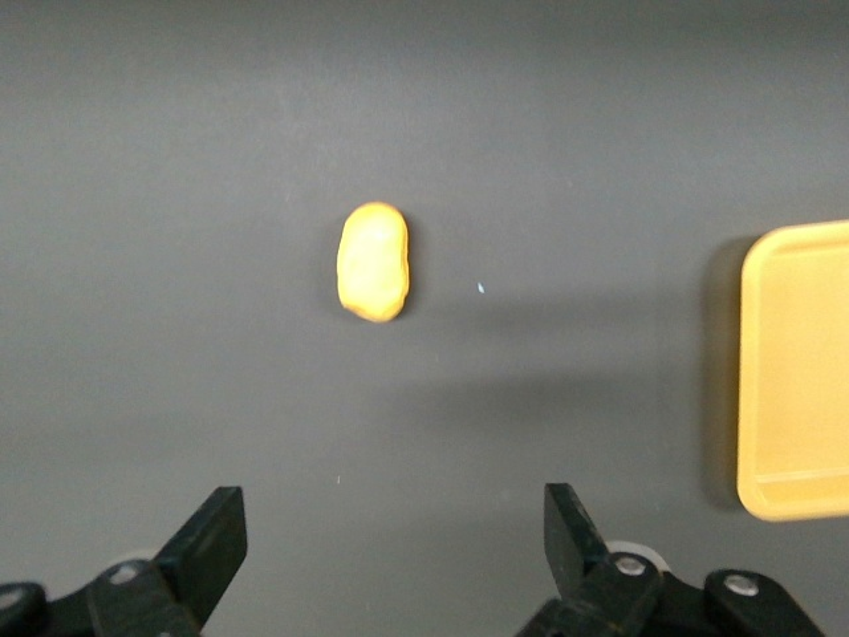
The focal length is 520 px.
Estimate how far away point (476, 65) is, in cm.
40.9
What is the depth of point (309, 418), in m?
0.47
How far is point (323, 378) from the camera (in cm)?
46.6
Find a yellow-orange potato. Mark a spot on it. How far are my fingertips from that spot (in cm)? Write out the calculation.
Where the fingertips would meet: at (396, 518), depth ≈ 16.4 cm
Yellow-orange potato: at (373, 260), depth ≈ 40.1 cm
Forward = object depth - fingertip depth = 40.1 - 16.4 = 23.7 cm
Right of the fingertips ≈ -3.3 cm
Down from the fingertips ≈ -11.2 cm
Straight-line distance = sqrt(forward^2 + right^2 + down^2) = sqrt(23.7^2 + (-3.3)^2 + (-11.2)^2) = 26.4 cm
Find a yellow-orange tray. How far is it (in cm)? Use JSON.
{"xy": [796, 373], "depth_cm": 45.6}
